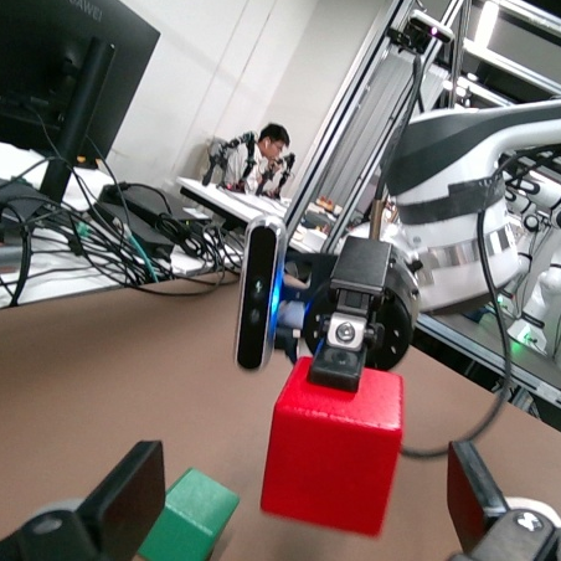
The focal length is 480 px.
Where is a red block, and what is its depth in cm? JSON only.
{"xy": [335, 439], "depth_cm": 24.2}
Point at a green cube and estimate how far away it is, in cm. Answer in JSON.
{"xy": [197, 511], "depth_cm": 35.6}
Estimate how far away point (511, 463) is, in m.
0.917
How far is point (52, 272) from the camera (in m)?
0.719
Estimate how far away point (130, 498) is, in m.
0.126
